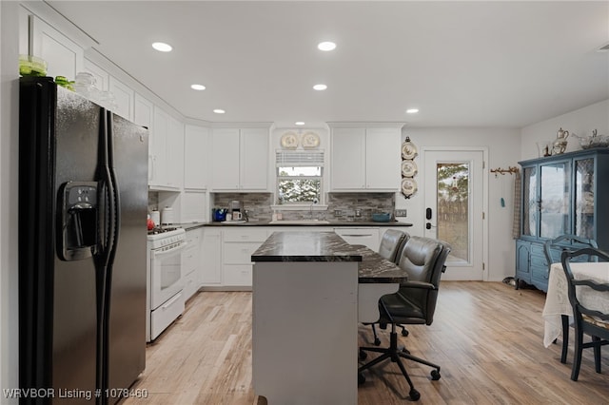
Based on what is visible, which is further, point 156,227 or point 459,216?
point 459,216

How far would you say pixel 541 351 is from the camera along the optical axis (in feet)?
8.87

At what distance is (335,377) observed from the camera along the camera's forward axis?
1.87 m

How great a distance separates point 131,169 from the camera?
199 centimetres

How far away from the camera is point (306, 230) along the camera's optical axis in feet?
14.9

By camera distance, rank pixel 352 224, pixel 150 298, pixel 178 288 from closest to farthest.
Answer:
1. pixel 150 298
2. pixel 178 288
3. pixel 352 224

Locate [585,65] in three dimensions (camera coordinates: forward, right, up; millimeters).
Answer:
(2764, 2449, 1198)

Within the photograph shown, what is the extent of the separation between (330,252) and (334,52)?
5.29 feet

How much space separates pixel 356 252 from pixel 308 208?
3.27 metres

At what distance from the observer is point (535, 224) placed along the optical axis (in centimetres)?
438

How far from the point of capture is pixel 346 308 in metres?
1.86

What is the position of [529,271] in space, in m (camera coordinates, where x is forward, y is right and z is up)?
(4.39, 3.11, -0.95)

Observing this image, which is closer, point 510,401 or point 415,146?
point 510,401

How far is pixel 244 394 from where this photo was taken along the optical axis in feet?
6.83

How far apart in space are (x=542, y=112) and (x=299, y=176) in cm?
351

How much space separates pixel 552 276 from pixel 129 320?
3083 millimetres

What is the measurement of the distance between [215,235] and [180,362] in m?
2.20

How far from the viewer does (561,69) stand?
9.37 feet

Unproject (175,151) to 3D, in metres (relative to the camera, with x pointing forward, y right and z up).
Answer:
(4.27, -1.73, 0.68)

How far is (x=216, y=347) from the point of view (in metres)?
2.75

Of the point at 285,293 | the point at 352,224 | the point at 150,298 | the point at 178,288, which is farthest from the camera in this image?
the point at 352,224

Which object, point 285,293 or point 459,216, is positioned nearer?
point 285,293

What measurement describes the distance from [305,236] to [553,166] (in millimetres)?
3502
